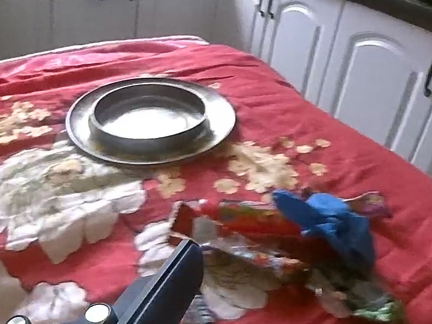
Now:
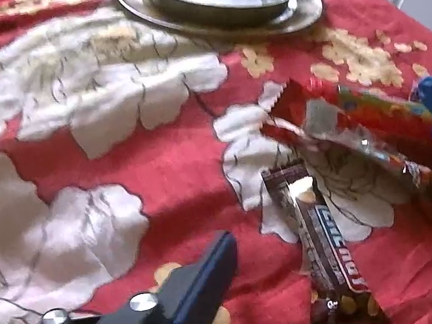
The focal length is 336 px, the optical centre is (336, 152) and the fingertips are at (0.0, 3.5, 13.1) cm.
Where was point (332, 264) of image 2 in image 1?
out of view
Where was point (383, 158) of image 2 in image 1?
[251, 257]
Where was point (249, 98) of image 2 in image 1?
[161, 216]
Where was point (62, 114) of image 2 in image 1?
[34, 233]
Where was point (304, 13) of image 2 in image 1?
[214, 133]
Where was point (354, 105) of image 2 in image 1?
[231, 217]
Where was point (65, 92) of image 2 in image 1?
[34, 215]
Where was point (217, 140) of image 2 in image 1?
[136, 250]
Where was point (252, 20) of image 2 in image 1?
[170, 146]
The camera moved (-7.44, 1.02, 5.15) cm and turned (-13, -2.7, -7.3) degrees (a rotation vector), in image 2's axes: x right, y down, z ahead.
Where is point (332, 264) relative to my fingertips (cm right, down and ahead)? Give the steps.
In image 1: out of view, so can't triangulate
Depth by eye ~ 12.3 cm
Right of the camera = (x - centre x) * depth / focal length = (332 - 336) * 12.3 / 336 = -0.1 cm
Down from the camera = (y - centre y) * depth / focal length = (264 - 152) * 12.3 / 336 = 4.1 cm
From the fingertips = (right, down, depth) - fingertips = (-0.1, 4.1, 12.3) - (0.0, 3.5, 13.1) = (-0.1, 0.6, -0.8) cm
Is that point where the fingertips would close? yes
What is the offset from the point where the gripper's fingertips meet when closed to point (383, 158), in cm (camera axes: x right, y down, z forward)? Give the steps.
In image 1: (251, 257)
Lens distortion: small
Without the rotation = (251, 257) rotated by (13, 2.7, 7.3) degrees = (263, 167)
Shift in x = 263 - 383 = -120 px
Pixels from centre = 263 - 336 = -73 px
Depth = (focal length * move right - pixels from centre * move ahead) / shift = (336 * (-7.44) - (-73) * 5.15) / (-120) = (-2499.84 - (-375.95)) / (-120) = -2123.89 / (-120) = 17.7 cm
Right of the camera = (x - centre x) * depth / focal length = (383 - 336) * 17.7 / 336 = 2.5 cm
Down from the camera = (y - centre y) * depth / focal length = (158 - 152) * 17.7 / 336 = 0.3 cm
From the fingertips = (right, down, depth) - fingertips = (2.5, 0.3, 17.7) - (0.0, 3.5, 13.1) = (2.5, -3.2, 4.6) cm
Is that point where the fingertips would close? no
